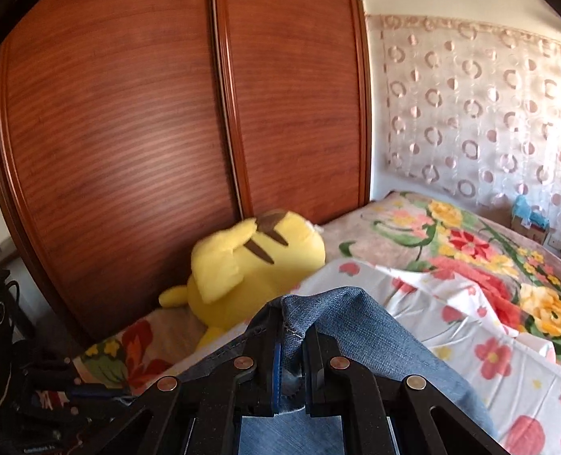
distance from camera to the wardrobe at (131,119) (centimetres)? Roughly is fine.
about 55 cm
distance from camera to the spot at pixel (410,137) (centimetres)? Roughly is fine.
about 175 cm
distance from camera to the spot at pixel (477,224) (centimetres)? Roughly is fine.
about 94 cm
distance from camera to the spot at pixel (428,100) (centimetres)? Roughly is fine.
about 149 cm
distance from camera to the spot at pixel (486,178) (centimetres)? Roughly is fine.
about 134 cm
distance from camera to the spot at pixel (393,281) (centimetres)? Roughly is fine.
about 34 cm
